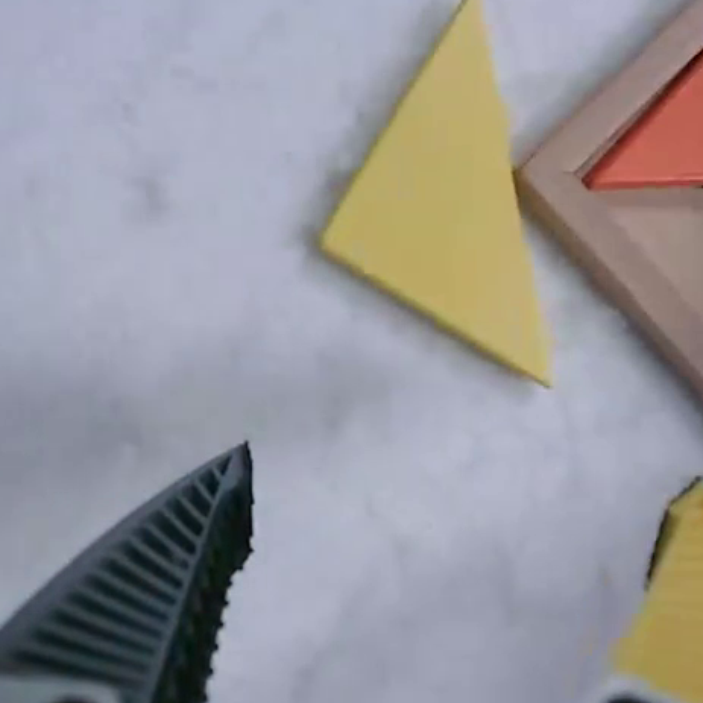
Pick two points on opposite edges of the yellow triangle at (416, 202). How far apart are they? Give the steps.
Actual size ≈ 4.7 cm
Opposite edges: (327, 218), (514, 185)
Apparent size = √((514 - 327)² + (218 - 185)²) = 190 px
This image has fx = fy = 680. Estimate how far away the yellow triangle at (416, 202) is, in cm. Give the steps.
Distance from the camera = focal length · actual size / apparent size = 680 · 4.7 / 190 = 16.8 cm
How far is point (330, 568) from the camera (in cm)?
17.8
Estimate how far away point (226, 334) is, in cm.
17.2
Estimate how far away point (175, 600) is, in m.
0.090
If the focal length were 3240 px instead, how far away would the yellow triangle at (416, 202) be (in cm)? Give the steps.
Distance from the camera = focal length · actual size / apparent size = 3240 · 4.7 / 190 = 80.1 cm
